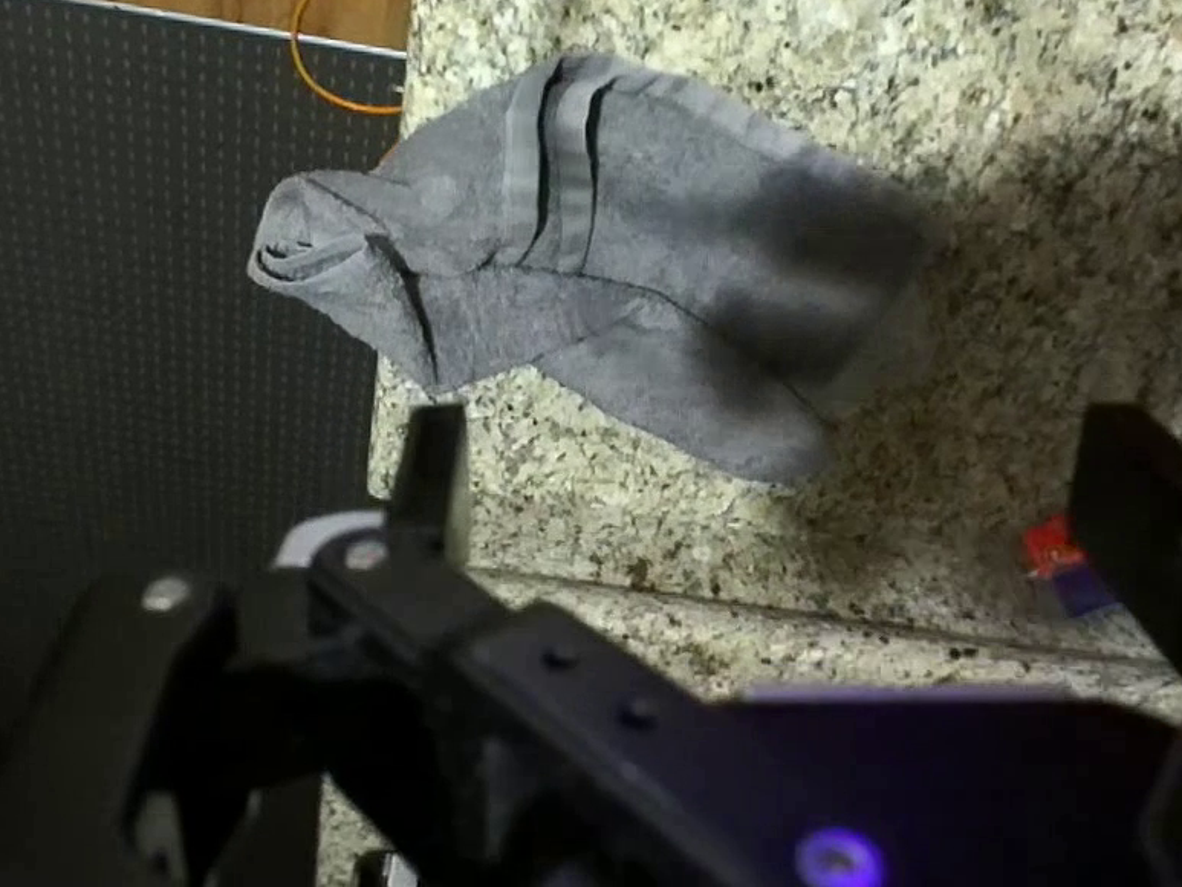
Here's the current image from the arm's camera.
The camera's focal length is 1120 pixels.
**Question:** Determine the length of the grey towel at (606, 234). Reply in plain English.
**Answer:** At full length, the grey towel at (606, 234) measures close to 14.9 inches.

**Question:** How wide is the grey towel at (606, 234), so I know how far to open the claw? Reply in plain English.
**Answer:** The grey towel at (606, 234) measures 7.9 inches across.

